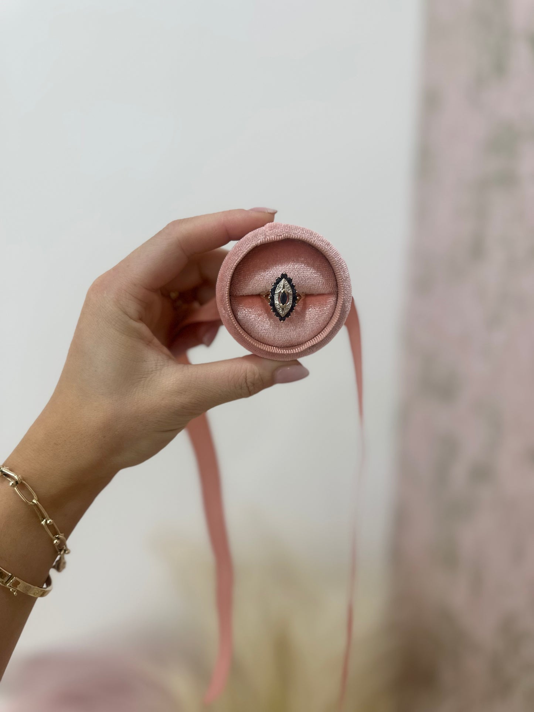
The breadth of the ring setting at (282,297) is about 15 millimetres.
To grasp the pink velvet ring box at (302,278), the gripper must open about 51 millimetres.
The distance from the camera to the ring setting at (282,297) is 288 millimetres.
